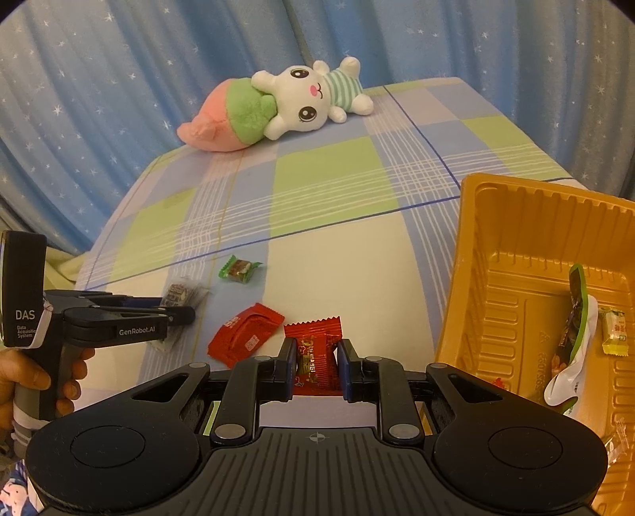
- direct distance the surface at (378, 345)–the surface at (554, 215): 18 centimetres
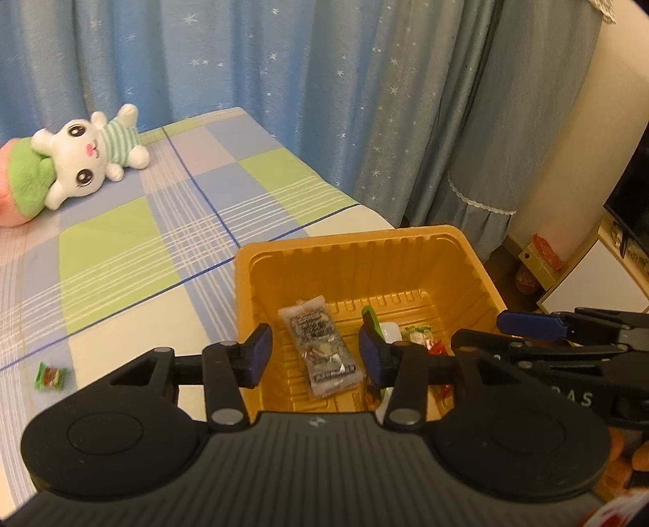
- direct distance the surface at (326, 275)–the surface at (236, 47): 58 centimetres
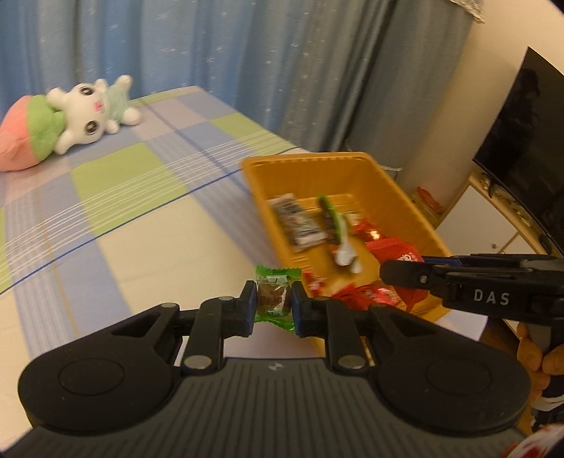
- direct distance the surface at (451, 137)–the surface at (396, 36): 66 centimetres
